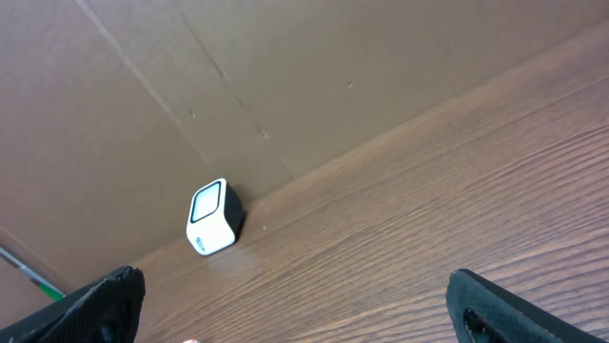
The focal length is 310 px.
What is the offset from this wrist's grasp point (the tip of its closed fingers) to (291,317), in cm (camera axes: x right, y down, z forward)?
(-1.1, 13.2, 25.3)

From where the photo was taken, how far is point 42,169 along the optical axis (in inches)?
28.20

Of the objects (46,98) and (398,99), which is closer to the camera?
(398,99)

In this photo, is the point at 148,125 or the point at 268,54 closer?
the point at 268,54

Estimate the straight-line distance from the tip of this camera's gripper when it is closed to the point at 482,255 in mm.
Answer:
252

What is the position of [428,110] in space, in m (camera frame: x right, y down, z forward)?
(0.237, -0.111, 0.576)

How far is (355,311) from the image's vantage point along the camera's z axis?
30.8 centimetres

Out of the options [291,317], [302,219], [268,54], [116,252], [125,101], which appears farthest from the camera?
[116,252]

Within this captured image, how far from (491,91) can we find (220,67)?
475mm

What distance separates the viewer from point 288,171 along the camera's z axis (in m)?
0.66

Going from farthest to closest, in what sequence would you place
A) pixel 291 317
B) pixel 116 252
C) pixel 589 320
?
pixel 116 252 → pixel 291 317 → pixel 589 320

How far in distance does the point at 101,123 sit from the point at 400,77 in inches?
24.07

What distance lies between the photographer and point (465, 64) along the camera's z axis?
1.767ft

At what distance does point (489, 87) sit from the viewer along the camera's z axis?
525mm

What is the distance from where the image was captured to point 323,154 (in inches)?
25.14

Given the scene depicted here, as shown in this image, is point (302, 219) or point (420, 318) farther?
point (302, 219)

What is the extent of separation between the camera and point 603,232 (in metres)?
0.24

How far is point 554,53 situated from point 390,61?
0.26 m

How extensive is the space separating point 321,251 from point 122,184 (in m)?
0.54

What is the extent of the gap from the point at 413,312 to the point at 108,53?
652 mm

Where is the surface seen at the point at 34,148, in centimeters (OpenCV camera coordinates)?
(-60.3, -5.0, 69.0)

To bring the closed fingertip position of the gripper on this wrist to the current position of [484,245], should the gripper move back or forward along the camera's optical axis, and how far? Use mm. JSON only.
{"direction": "forward", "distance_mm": 193}

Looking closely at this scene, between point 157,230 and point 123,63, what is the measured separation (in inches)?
15.86

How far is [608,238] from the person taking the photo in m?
0.24

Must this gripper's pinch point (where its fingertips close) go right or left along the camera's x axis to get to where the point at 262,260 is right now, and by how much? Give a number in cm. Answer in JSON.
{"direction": "left", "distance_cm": 6.1}

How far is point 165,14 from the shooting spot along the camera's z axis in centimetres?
53.7

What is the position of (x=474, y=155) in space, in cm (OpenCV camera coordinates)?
(22.6, -1.9, 40.2)
